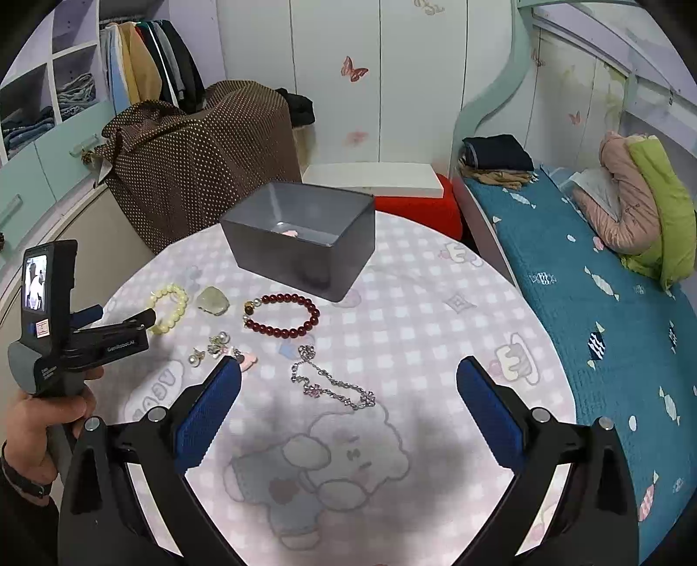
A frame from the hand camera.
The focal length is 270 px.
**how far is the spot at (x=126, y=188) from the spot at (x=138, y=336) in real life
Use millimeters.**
794

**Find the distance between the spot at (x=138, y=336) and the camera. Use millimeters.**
170

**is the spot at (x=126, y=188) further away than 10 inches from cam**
yes

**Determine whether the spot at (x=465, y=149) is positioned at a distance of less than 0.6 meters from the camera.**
no

